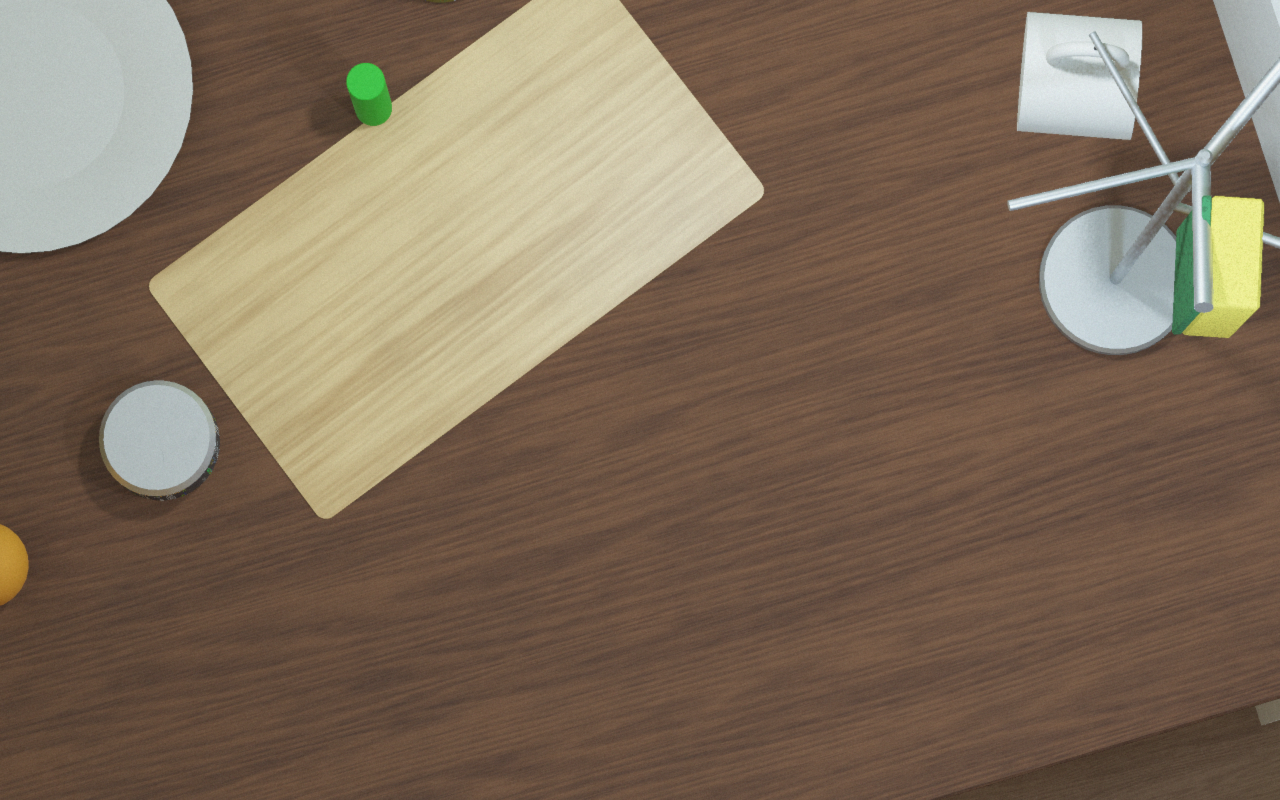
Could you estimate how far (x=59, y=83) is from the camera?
2642 mm

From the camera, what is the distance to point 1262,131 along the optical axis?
2.624 meters

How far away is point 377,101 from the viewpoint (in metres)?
2.573

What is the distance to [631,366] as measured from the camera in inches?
102.95

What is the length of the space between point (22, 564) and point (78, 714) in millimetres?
119

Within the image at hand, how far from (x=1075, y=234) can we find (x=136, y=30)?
0.715 metres

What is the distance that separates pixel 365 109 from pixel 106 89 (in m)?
0.206

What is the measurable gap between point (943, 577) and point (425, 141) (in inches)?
19.78

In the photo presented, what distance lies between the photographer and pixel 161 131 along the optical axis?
8.621ft

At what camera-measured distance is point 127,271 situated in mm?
2625

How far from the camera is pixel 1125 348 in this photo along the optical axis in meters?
2.604

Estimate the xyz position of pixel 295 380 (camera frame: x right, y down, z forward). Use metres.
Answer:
(-0.254, -0.014, 2.611)

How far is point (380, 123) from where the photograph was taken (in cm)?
263.6

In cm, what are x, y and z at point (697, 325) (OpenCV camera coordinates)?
(4.3, -5.5, 262.0)
